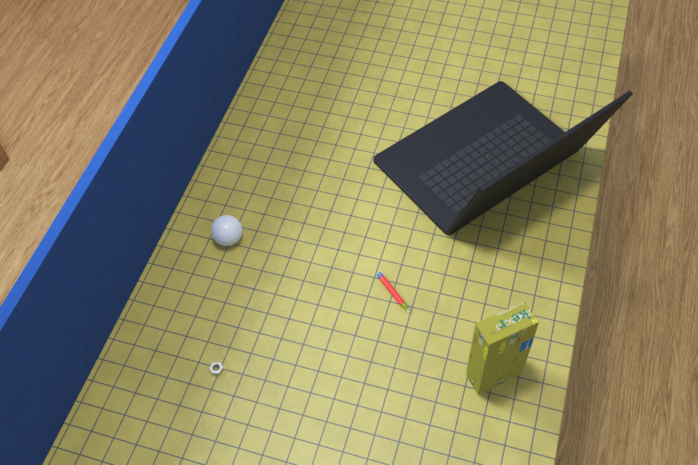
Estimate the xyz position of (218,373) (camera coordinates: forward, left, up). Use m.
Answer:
(1.335, 0.217, -0.234)

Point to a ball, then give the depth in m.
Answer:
(226, 230), 1.449 m

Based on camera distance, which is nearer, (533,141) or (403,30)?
(533,141)

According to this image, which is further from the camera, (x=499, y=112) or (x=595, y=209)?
(x=499, y=112)

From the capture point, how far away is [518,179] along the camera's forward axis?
55.65 inches

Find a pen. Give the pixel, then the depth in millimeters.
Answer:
(392,290), 1411 millimeters

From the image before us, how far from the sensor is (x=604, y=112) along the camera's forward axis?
1371 mm

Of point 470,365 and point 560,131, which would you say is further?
point 560,131

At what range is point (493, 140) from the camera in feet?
5.228

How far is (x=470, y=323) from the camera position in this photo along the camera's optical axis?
1379mm

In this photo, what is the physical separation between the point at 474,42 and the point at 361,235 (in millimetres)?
569

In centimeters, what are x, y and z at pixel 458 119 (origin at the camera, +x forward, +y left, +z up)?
(163.0, -22.2, 23.0)

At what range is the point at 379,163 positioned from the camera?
1.573 meters

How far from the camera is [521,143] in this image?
158.6cm

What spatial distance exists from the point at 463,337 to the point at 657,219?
126.6 centimetres

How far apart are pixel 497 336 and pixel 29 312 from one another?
67.1cm

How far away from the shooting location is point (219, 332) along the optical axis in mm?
1390

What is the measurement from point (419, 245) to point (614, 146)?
1322 mm

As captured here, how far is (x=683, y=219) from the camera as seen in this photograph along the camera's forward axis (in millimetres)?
2377
